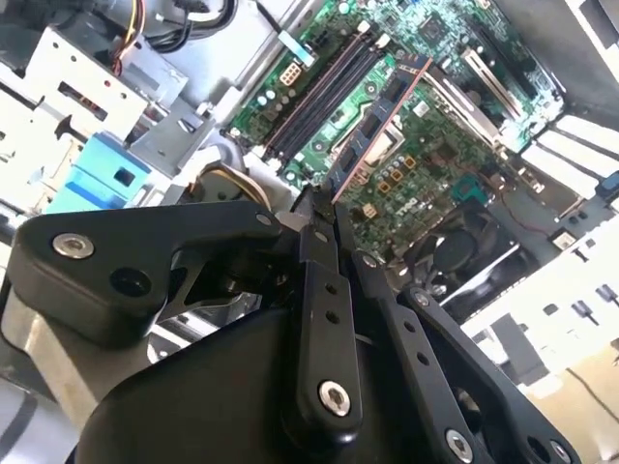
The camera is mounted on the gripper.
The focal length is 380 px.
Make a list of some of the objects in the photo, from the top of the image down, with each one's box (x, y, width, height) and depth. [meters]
green computer motherboard: [229, 0, 334, 260]; 0.371 m
black cable: [148, 0, 91, 53]; 0.336 m
black cable: [55, 9, 27, 22]; 0.267 m
black cooling fan: [403, 199, 134, 120]; 0.325 m

